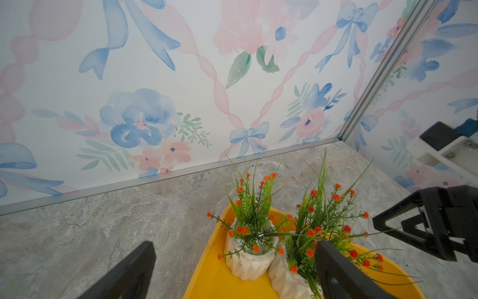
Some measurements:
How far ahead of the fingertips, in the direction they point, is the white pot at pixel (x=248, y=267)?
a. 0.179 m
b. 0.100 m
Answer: b
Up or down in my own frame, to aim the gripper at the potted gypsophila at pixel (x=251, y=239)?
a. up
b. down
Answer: b
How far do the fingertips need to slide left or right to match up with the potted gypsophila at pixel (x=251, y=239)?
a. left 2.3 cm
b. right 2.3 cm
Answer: b
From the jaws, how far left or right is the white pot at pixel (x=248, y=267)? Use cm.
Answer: right 2.0 cm
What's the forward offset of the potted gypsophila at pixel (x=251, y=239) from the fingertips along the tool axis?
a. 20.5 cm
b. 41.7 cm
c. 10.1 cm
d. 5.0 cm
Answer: c
